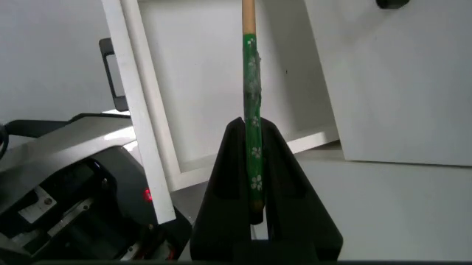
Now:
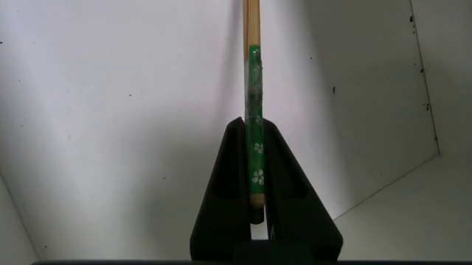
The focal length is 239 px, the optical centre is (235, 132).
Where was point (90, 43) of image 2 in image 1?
[186, 39]
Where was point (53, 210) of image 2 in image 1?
[167, 99]
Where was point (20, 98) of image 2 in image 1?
[161, 57]
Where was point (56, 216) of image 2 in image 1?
[168, 101]
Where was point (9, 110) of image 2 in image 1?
[158, 61]
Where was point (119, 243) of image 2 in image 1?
[188, 115]
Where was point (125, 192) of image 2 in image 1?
[193, 95]
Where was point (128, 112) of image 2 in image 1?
[197, 65]
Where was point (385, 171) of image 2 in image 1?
[314, 106]
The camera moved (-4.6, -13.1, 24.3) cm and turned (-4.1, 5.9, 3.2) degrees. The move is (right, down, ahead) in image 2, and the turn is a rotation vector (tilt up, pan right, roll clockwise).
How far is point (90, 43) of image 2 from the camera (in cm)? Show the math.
In image 1: (186, 39)
Lens distortion: small
With the camera's turn undone = (186, 39) rotated by (4.1, -5.9, -3.2) degrees = (152, 19)
Disparity in x = 152 - 90 = 62 px
Pixels from centre = 152 - 235 = -83 px
Depth = (focal length * move right - pixels from centre * move ahead) / disparity = (239 * (-4.6) - (-83) * 24.3) / 62 = (-1099.4 - (-2016.9)) / 62 = 917.5 / 62 = 14.8 cm
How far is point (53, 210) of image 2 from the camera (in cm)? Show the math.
In image 1: (167, 99)
Lens distortion: small
With the camera's turn undone = (167, 99) rotated by (4.1, -5.9, -3.2) degrees = (136, 85)
Disparity in y = 85 - 210 = -125 px
Pixels from centre = 85 - 132 = -47 px
Depth = (focal length * move down - pixels from centre * move ahead) / disparity = (239 * (-13.1) - (-47) * 24.3) / (-125) = (-3130.9 - (-1142.1)) / (-125) = -1988.8 / (-125) = 15.9 cm
